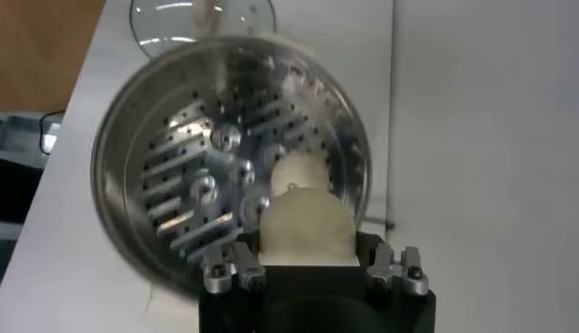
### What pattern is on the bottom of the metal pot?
It has rows of small round holes and raised parallel ridges.

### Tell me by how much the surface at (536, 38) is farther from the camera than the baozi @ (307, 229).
524 mm

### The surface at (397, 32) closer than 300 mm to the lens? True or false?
False

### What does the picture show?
A gripper's view of a pale bun-like item being held over a shiny metal steamer with a perforated base.

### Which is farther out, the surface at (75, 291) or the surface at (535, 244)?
The surface at (535, 244)

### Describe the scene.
A black gripper holds a pale, rounded bun-like item over a round metal steamer pot, with another pale item just beyond it. The pot sits on a light grey surface, with a clear glass lid partly visible at the top. A brown floor and some dark objects show at the left edge.

